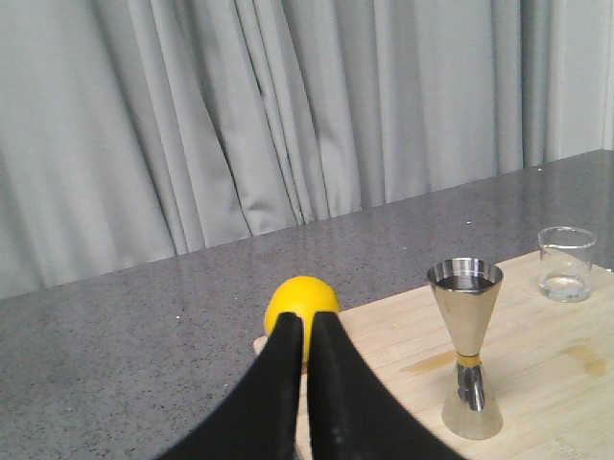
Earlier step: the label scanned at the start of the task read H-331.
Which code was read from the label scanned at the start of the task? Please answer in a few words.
H-331

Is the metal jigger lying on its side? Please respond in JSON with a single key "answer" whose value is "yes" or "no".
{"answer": "no"}

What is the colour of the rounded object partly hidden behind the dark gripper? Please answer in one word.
Yellow

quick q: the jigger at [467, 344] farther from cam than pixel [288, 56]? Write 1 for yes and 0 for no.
0

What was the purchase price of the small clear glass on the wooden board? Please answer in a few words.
The photo cannot show its price.

